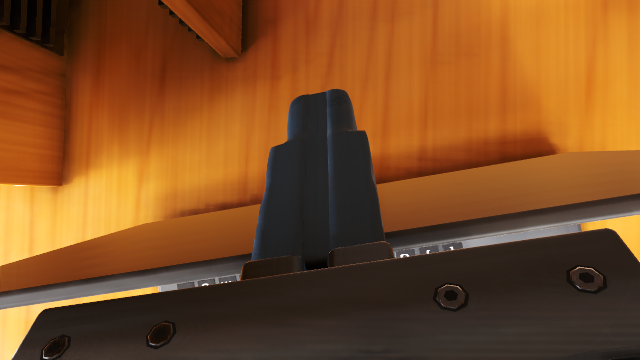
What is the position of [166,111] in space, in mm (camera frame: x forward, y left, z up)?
(403, 143, 64)

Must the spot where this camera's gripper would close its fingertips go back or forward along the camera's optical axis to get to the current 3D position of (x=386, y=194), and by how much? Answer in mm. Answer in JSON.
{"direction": "forward", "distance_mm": 95}

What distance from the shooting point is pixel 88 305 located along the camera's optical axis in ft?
0.24

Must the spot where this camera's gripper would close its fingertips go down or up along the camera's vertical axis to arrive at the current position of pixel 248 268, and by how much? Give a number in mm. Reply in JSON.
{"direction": "down", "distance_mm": 36}

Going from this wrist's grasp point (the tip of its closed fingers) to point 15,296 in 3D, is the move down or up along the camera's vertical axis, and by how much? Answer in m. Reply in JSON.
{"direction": "down", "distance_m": 0.056}

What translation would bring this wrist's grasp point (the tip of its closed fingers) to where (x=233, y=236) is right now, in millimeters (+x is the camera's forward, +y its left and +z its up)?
(27, 38, -42)

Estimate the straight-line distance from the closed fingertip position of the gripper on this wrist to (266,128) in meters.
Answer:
0.24

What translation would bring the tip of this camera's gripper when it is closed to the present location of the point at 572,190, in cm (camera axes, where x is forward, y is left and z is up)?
(-0.8, -8.2, -2.2)

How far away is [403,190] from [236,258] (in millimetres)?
144

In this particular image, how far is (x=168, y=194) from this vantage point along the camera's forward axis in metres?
0.40

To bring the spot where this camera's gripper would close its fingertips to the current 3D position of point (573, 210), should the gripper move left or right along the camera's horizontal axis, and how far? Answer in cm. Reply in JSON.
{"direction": "right", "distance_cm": 6.8}

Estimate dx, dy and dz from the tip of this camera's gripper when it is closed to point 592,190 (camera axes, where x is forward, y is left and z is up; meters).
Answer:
(-0.015, -0.084, -0.022)

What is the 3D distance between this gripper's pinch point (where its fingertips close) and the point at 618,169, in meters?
0.12

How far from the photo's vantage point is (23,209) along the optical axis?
16.42 inches

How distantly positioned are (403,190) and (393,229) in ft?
0.42

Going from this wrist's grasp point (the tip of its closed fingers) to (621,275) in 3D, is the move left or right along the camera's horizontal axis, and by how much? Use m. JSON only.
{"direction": "right", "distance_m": 0.038}

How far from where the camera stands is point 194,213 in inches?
15.54

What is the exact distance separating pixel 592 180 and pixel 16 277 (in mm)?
224

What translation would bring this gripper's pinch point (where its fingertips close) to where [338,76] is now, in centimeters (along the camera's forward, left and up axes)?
(23.1, -1.4, 7.3)

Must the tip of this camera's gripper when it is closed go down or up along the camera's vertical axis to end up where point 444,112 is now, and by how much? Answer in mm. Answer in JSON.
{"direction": "up", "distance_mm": 39}
